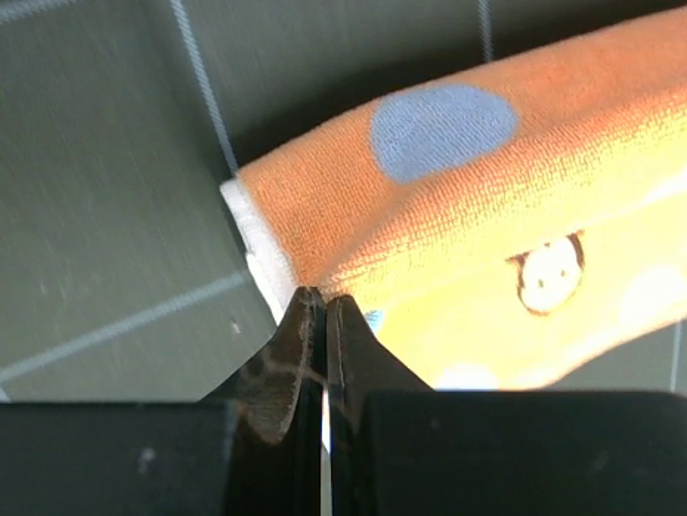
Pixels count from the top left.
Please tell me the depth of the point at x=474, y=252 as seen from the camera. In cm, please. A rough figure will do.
About 15 cm.
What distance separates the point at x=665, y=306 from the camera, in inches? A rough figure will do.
About 12 in.
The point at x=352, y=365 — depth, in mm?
About 92 mm.
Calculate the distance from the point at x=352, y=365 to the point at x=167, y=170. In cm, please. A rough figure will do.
About 12 cm.
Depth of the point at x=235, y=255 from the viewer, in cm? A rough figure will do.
About 22 cm.
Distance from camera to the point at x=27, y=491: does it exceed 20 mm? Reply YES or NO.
YES.
